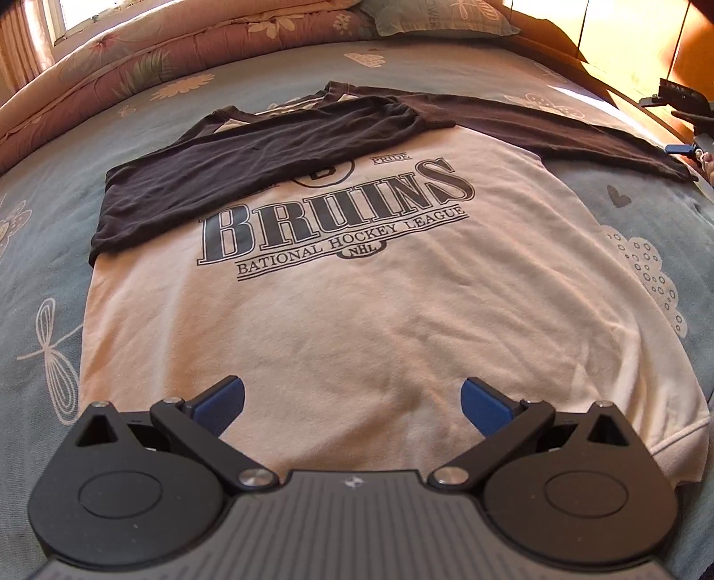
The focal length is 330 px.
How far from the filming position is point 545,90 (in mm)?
480

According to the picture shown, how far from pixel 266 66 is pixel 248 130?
0.353m

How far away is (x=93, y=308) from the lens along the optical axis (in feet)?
0.646

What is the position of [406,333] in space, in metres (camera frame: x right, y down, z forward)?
(0.030, 0.018, 0.186)

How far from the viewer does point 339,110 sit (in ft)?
1.143

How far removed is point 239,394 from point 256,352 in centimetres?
5.1

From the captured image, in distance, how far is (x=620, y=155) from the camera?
1.045 feet

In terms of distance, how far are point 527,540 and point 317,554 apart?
3.5 cm

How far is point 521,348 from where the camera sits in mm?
179

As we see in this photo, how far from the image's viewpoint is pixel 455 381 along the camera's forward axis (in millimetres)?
170

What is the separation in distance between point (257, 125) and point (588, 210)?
37.7 cm

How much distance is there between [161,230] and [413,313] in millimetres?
220

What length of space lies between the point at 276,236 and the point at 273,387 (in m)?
0.115

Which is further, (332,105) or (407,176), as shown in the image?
(332,105)

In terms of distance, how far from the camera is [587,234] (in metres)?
0.232

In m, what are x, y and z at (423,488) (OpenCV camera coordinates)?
(0.014, 0.037, 0.057)

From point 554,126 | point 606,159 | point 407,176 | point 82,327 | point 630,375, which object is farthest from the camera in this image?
point 554,126

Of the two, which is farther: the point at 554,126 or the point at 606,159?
the point at 554,126

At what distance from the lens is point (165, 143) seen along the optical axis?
0.362 meters

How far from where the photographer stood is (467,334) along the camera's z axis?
186 millimetres

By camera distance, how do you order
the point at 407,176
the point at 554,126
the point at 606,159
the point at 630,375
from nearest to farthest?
the point at 630,375, the point at 407,176, the point at 606,159, the point at 554,126

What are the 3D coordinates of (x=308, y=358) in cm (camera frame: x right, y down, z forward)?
(-2.5, 3.1, 17.9)

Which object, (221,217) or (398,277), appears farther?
(221,217)
